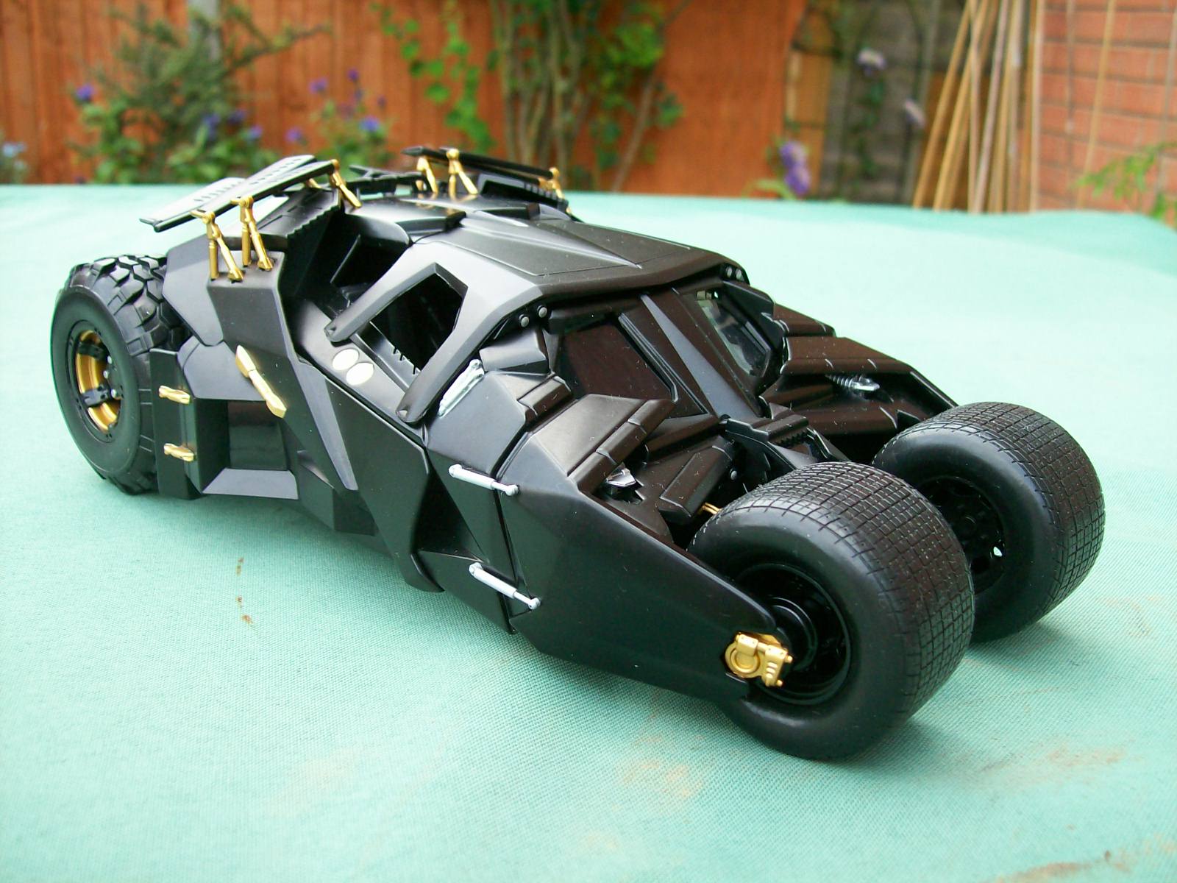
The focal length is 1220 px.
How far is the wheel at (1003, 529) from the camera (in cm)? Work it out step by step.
Endpoints: (946, 409), (1057, 606)
Actual span ≈ 5.2 cm
Span in the image = √((1057 - 946)² + (606 - 409)²) = 226 px
Depth = focal length · actual span / span in the image = 1220 · 5.2 / 226 = 28.1 cm
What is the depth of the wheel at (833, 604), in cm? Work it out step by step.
Endpoints: (831, 462), (831, 761)
Actual span ≈ 5.8 cm
Span in the image = 761 - 462 = 299 px
Depth = focal length · actual span / span in the image = 1220 · 5.8 / 299 = 23.7 cm
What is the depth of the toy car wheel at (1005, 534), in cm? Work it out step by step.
Endpoints: (947, 409), (1058, 605)
Actual span ≈ 5.2 cm
Span in the image = √((1058 - 947)² + (605 - 409)²) = 225 px
Depth = focal length · actual span / span in the image = 1220 · 5.2 / 225 = 28.2 cm
